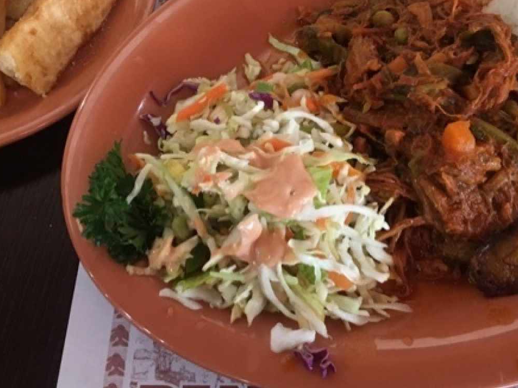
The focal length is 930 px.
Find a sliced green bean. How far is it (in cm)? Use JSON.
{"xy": [491, 133], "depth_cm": 41.7}
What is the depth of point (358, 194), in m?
0.415
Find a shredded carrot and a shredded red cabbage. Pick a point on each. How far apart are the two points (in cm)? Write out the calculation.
Shredded carrot: at (202, 102), depth ≈ 44.1 cm
Shredded red cabbage: at (174, 92), depth ≈ 45.4 cm
Gap in the image plane ≈ 1.6 cm
Depth gap = 45.4 − 44.1 = 1.3 cm
Total distance = √(gap in the image plane² + depth gap²) = √(1.6² + 1.3²) = 2.1 cm
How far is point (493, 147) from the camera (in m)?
0.414
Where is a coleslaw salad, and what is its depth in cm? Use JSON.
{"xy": [268, 202], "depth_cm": 39.3}
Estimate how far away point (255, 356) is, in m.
0.370
